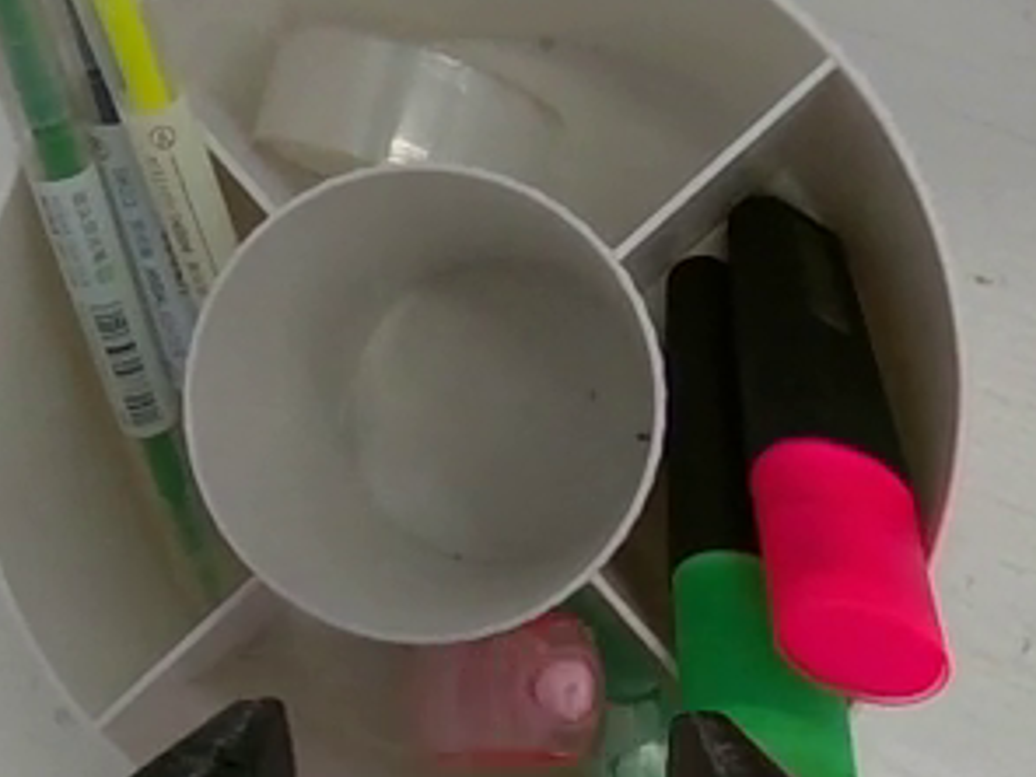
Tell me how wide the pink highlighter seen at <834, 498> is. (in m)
0.022 m

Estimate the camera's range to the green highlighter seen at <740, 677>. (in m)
0.186 m

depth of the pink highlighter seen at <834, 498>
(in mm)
188 mm

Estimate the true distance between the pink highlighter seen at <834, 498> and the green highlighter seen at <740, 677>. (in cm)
2.8 cm

